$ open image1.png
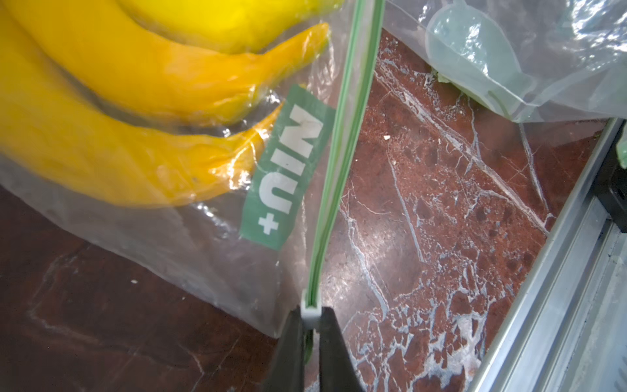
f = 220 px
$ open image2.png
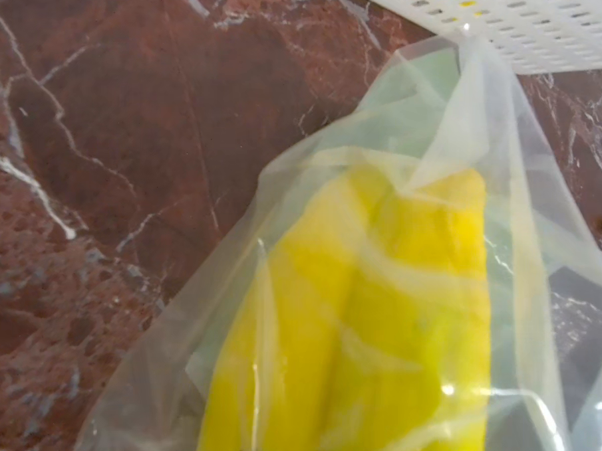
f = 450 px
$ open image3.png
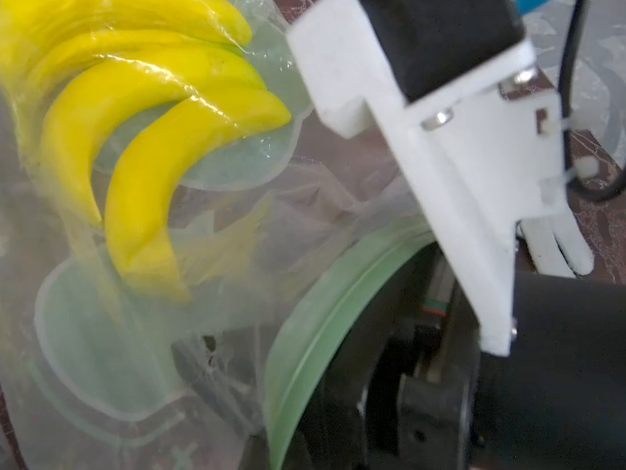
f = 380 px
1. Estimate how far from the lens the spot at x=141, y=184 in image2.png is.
Looking through the camera, the spot at x=141, y=184 in image2.png is about 12.4 cm away.
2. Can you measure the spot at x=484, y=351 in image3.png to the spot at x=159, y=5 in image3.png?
The spot at x=484, y=351 in image3.png and the spot at x=159, y=5 in image3.png sit about 22.6 cm from each other.
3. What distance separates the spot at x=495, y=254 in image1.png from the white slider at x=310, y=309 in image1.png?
The spot at x=495, y=254 in image1.png and the white slider at x=310, y=309 in image1.png sit about 15.5 cm from each other.
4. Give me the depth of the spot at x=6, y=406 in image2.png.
From the lens, the spot at x=6, y=406 in image2.png is about 9.7 cm away.
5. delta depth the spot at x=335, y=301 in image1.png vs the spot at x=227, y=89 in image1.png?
The spot at x=335, y=301 in image1.png is more remote from the camera than the spot at x=227, y=89 in image1.png by 3.5 cm.
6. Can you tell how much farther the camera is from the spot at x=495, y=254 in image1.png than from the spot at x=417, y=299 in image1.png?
From the viewpoint, the spot at x=495, y=254 in image1.png is farther than the spot at x=417, y=299 in image1.png by approximately 2.3 cm.
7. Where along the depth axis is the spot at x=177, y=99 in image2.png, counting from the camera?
The z-distance from the camera to the spot at x=177, y=99 in image2.png is 13.4 cm.
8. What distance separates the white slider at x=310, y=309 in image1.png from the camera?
The camera depth at the white slider at x=310, y=309 in image1.png is 8.7 cm.
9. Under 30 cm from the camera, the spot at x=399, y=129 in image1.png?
Yes.
